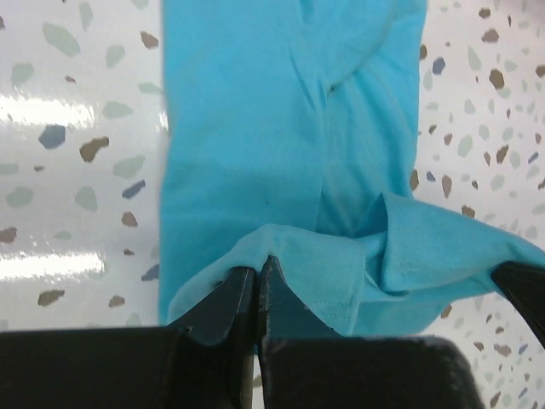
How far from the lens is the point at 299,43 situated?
0.716 feet

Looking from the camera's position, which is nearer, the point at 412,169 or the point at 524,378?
the point at 412,169

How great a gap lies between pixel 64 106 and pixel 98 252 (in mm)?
90

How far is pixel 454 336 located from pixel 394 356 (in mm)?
363

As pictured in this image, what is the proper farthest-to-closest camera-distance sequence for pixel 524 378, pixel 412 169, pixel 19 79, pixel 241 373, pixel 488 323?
pixel 524 378, pixel 488 323, pixel 412 169, pixel 19 79, pixel 241 373

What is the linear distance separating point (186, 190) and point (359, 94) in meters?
0.146

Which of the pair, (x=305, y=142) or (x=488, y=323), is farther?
(x=488, y=323)

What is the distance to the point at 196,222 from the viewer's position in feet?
0.730

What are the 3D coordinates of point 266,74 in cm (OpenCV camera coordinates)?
(-0.8, -8.9, 22.2)

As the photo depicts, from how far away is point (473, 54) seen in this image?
0.291m

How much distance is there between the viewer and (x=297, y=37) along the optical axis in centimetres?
21.8

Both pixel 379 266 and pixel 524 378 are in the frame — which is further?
pixel 524 378

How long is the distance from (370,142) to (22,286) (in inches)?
10.03

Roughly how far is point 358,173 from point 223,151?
105 millimetres

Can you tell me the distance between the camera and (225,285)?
4.07 inches

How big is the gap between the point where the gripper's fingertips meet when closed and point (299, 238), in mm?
22

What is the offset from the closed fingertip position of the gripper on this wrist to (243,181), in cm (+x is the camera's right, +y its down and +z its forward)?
(-1.6, -4.2, 8.0)

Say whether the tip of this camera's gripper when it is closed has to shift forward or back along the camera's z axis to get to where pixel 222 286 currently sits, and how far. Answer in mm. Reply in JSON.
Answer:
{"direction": "back", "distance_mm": 46}

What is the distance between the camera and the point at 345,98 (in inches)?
9.70

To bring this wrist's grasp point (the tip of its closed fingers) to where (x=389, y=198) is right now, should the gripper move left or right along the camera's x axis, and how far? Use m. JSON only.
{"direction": "right", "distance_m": 0.075}

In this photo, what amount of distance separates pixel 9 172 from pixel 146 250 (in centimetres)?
8.8

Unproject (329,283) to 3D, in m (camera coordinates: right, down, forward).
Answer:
(0.025, 0.037, 0.162)

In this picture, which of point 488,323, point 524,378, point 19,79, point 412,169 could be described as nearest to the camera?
point 19,79

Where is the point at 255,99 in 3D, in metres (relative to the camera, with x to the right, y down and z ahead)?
(-0.015, -0.073, 0.223)

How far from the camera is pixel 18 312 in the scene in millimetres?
200

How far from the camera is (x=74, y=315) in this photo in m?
0.211

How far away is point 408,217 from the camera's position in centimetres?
19.2
